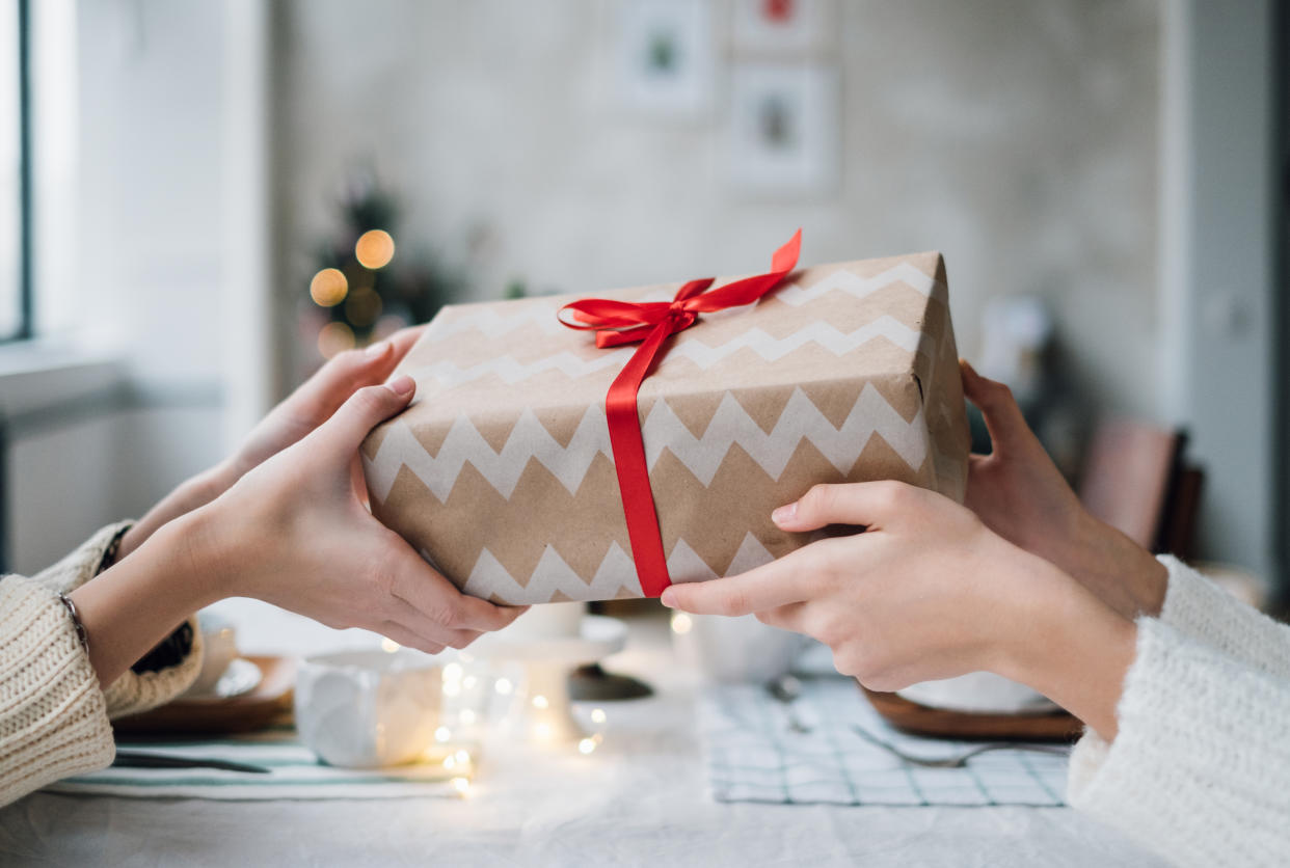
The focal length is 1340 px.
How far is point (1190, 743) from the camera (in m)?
0.629
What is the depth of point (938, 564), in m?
0.663
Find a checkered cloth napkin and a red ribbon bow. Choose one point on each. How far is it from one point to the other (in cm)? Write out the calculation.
Checkered cloth napkin: at (849, 757), depth ≈ 83.0 cm
Red ribbon bow: at (639, 367), depth ≈ 71.1 cm
Offset in the image plane ≈ 26.9 cm
Depth offset = 83.0 − 71.1 = 11.9 cm
Total distance = √(offset in the image plane² + depth offset²) = √(26.9² + 11.9²) = 29.4 cm
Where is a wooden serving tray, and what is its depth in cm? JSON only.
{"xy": [973, 722], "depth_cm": 85.5}
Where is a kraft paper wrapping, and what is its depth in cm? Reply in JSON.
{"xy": [698, 424], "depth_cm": 68.9}
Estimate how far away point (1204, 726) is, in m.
0.629
